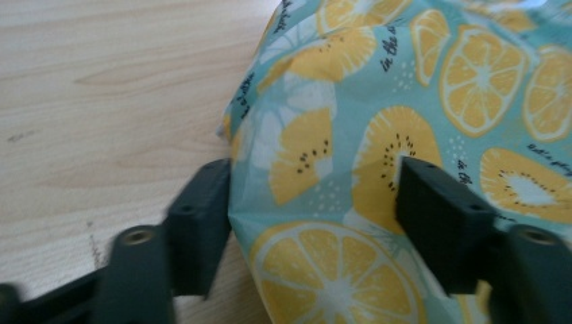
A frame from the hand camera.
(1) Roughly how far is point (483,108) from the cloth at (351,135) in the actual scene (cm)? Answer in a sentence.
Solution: A straight line from point (483,108) to the cloth at (351,135) would be 7.7 cm long.
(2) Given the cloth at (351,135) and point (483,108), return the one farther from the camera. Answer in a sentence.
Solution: Of the cloth at (351,135) and point (483,108), the one with the larger depth is point (483,108).
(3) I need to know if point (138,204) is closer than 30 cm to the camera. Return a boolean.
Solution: True
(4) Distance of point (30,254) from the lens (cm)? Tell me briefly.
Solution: Point (30,254) lies at roughly 12.5 cm from the camera.
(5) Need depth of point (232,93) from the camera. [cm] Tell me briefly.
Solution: The range from the camera to point (232,93) is 18.0 cm.
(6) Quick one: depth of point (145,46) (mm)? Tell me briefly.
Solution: In camera coordinates, point (145,46) has a depth of 180 mm.
